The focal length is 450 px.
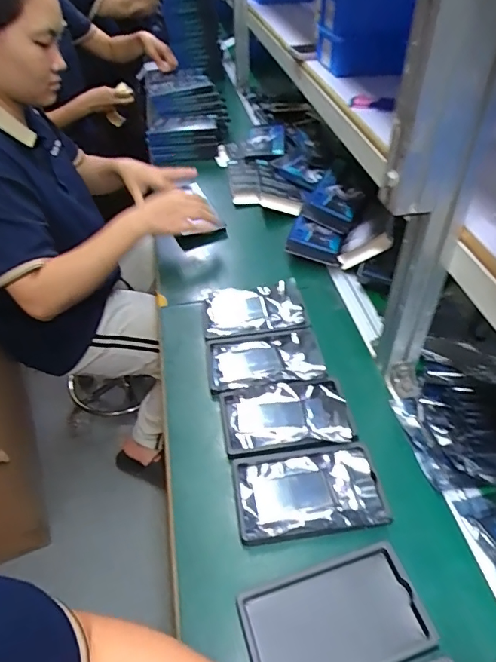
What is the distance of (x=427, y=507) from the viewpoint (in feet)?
1.577

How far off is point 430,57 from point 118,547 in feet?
3.869

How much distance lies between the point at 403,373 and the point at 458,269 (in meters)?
0.169

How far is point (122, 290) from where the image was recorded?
1088 mm

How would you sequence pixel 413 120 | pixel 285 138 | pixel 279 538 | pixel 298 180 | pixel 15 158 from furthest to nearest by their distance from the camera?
1. pixel 285 138
2. pixel 298 180
3. pixel 15 158
4. pixel 279 538
5. pixel 413 120

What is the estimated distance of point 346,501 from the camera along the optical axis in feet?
1.608

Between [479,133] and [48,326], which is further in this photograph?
[48,326]

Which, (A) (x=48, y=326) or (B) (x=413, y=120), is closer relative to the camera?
(B) (x=413, y=120)

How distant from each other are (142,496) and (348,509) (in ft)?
2.794

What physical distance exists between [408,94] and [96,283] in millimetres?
585

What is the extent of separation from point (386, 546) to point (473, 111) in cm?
40.5

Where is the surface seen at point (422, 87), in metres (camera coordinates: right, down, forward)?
(0.138, -0.193, 0.359)

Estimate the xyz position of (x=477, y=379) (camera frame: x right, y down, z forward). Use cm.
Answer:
(27.9, 5.9, 55.3)

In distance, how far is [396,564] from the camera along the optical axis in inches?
17.05

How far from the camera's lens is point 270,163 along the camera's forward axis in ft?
3.192

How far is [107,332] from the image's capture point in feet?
3.303

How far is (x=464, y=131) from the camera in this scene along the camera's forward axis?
391mm

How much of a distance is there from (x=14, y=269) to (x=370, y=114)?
61.7 centimetres

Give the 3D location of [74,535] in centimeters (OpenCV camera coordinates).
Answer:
(-44.1, 52.0, 115.3)

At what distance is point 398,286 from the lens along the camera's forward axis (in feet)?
1.722

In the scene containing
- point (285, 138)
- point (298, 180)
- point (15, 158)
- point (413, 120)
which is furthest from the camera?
point (285, 138)

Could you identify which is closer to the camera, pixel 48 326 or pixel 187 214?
pixel 187 214

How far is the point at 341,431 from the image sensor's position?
1.778 ft
